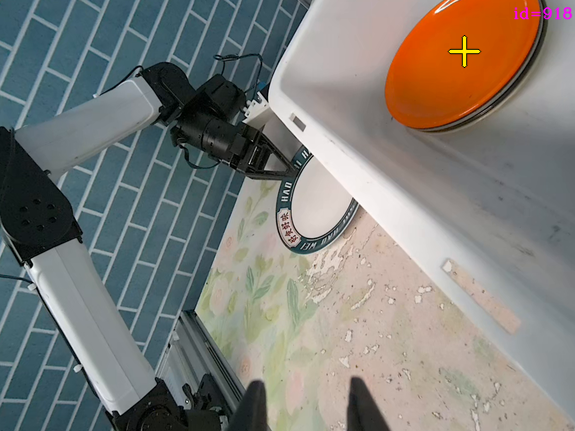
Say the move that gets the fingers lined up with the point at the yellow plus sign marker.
Slide 16.4 cm right and 6.4 cm up.

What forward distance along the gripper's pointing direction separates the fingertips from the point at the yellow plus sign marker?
Approximately 29.2 cm.

